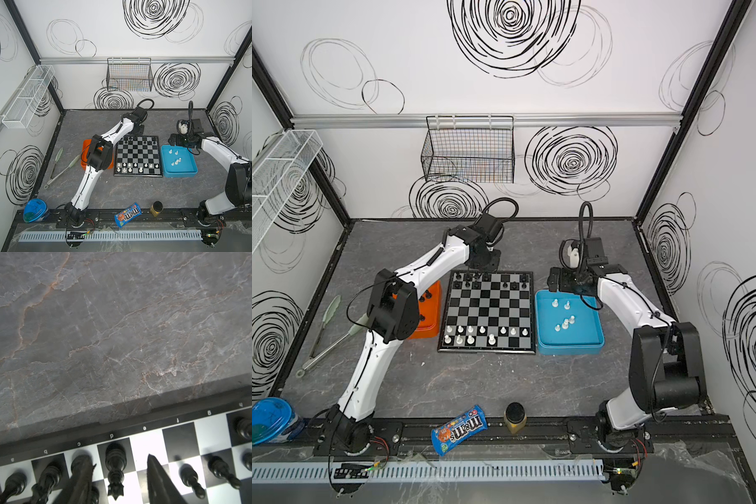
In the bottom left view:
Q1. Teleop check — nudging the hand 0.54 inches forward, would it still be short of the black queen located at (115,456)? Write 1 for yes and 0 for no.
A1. 1

